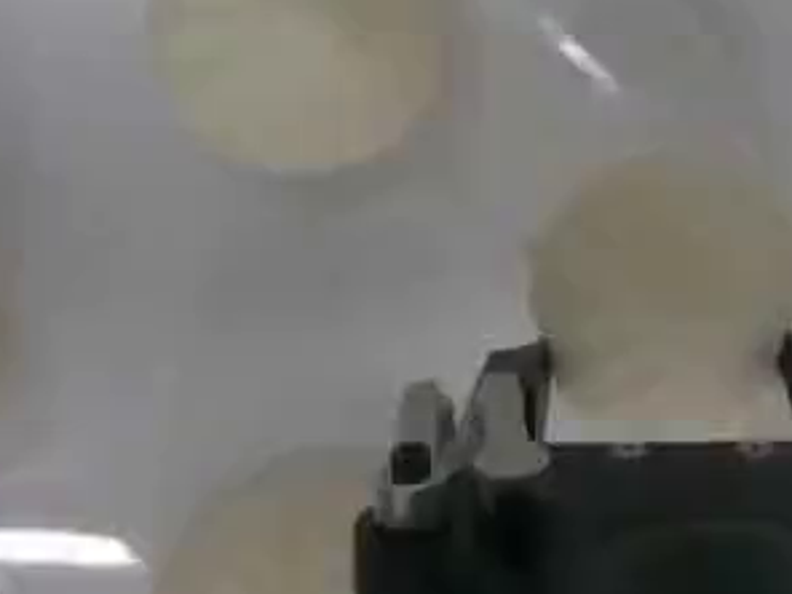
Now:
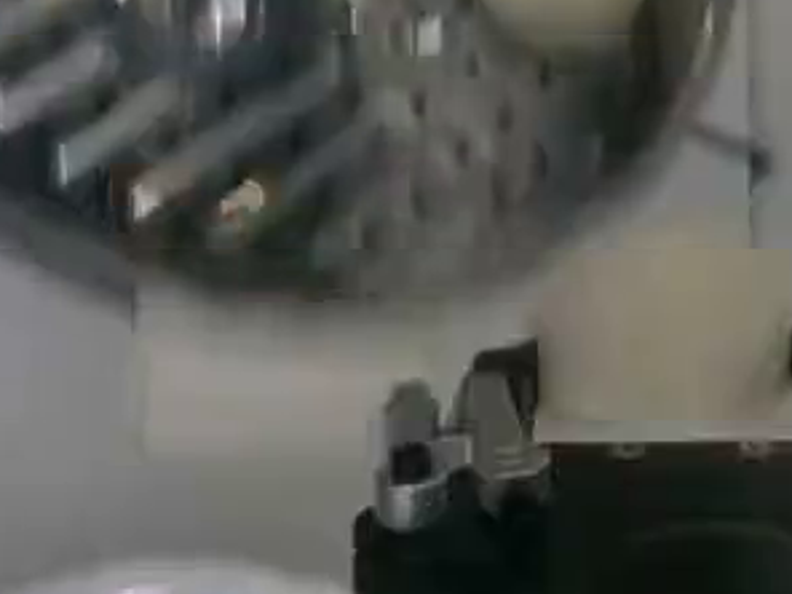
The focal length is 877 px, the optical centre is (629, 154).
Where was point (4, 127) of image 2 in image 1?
out of view
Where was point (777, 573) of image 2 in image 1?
on the gripper
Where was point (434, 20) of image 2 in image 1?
out of view
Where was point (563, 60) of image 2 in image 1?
out of view
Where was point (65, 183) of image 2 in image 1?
out of view
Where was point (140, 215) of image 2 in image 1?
out of view
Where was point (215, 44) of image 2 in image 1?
out of view
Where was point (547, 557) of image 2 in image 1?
on the gripper
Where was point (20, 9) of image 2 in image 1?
out of view
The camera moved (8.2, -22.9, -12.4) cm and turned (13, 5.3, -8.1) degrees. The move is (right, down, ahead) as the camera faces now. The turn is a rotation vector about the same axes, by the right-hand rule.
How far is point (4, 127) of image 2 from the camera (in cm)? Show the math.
Same point in image 1: out of view, so can't triangulate
Depth by eye ≈ 26.7 cm
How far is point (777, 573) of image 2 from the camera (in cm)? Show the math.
Same point in image 1: it moves with the camera, so can't triangulate
Depth by eye ≈ 10.7 cm
